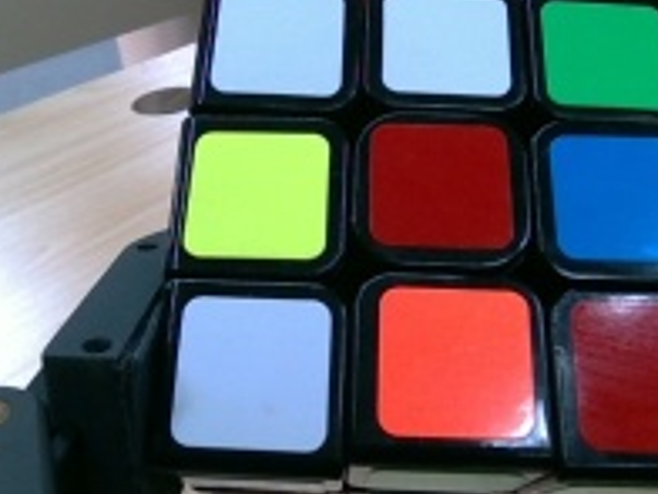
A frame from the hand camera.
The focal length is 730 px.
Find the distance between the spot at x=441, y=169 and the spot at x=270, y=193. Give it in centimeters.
2.0 cm

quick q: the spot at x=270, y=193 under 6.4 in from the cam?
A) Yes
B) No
A)

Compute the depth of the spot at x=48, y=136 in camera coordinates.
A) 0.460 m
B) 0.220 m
A)

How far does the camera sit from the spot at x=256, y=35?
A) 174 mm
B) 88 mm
B)

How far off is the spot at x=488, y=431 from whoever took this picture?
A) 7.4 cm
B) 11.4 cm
A)

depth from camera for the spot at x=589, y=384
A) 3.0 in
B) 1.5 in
A)

